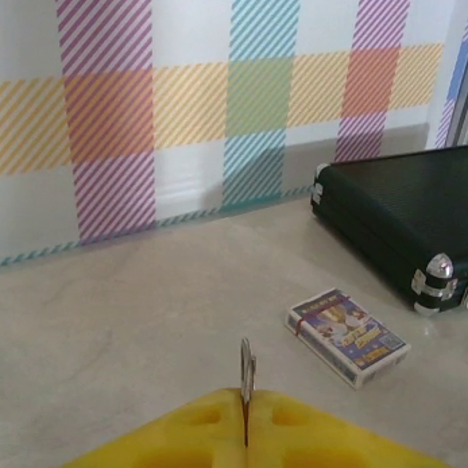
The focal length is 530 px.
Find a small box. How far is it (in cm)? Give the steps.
Location: (355, 344)
Edge pixels: (305, 301), (383, 368)
Apparent span = sqrt((383 - 305)**2 + (368 - 301)**2) = 103 px
True span ~ 8.7 cm
Depth = focal length * true span / apparent span = 530 * 8.7 / 103 = 44.8 cm
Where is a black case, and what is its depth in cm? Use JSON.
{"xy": [463, 225], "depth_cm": 49.8}
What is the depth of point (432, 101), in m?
0.781
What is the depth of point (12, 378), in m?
0.389
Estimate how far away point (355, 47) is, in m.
0.650
